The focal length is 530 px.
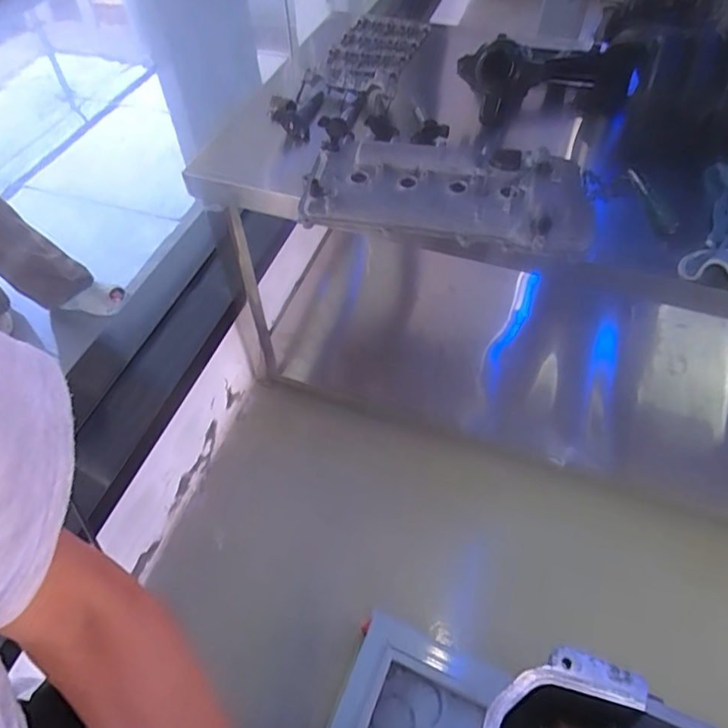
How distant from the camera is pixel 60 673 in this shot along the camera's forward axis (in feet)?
1.076

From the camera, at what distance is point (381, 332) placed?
4.963 ft

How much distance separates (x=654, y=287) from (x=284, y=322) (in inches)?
40.56

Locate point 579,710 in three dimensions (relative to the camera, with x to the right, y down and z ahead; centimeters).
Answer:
(12.0, 19.4, 30.4)

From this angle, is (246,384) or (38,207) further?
(38,207)

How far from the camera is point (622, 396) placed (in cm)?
155.8

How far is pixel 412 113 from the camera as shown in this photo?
1.091m

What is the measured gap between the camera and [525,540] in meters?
1.454

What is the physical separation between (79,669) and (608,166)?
3.596ft

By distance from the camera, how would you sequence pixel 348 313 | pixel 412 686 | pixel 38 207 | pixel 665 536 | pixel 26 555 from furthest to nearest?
pixel 38 207, pixel 348 313, pixel 665 536, pixel 412 686, pixel 26 555

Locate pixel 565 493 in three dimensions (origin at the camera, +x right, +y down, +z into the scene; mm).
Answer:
(535, 344, 1427)

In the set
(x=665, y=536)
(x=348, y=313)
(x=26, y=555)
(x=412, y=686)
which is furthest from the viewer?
(x=348, y=313)

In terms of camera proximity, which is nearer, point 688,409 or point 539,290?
point 688,409

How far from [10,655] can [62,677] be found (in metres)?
0.035

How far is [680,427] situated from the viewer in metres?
1.461

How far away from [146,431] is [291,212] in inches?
26.38

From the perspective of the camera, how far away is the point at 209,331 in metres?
1.298

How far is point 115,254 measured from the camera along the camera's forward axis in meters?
2.081

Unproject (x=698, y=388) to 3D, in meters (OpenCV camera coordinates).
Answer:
(0.888, 0.064, 1.428)

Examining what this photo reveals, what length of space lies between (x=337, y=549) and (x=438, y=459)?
0.428 meters

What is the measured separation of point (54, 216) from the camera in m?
2.128

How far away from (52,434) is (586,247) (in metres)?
0.784

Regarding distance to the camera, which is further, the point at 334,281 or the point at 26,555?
the point at 334,281
